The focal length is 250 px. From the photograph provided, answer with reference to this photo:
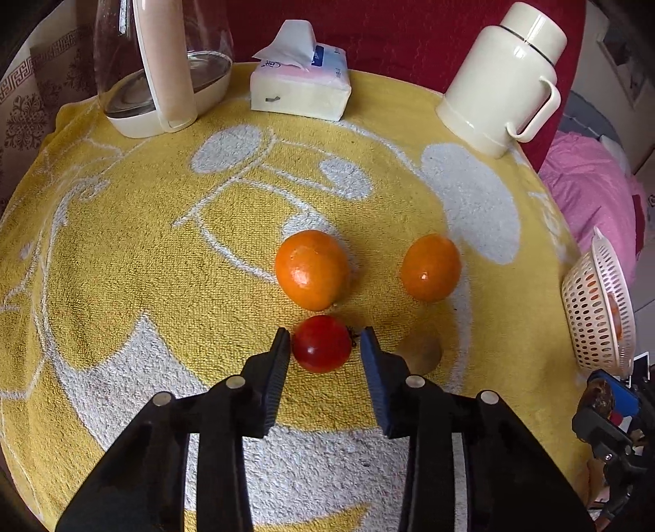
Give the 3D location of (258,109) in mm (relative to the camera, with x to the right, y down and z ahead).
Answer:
(-64, -156, 203)

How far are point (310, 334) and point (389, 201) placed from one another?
11.7 centimetres

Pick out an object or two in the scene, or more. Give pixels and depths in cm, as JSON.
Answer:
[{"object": "red tomato", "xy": [322, 344], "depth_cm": 11.1}]

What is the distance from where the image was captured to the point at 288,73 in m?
0.17

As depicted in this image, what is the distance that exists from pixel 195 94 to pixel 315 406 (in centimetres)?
25.5

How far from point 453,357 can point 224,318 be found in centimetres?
14.3

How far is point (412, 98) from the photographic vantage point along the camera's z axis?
0.28 m

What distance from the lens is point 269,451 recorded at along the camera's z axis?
102 mm

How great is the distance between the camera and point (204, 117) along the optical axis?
0.19 metres

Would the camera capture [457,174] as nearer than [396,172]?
No

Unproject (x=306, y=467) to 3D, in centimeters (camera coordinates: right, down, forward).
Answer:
(-0.9, 10.4, 10.2)

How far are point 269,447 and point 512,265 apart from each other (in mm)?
240

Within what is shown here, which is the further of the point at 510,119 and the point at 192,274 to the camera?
the point at 510,119

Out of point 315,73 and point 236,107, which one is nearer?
point 315,73

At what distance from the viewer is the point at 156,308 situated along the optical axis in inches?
4.72

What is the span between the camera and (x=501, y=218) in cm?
21.0

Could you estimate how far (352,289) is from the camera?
148mm

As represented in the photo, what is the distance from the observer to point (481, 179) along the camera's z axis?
0.23 m
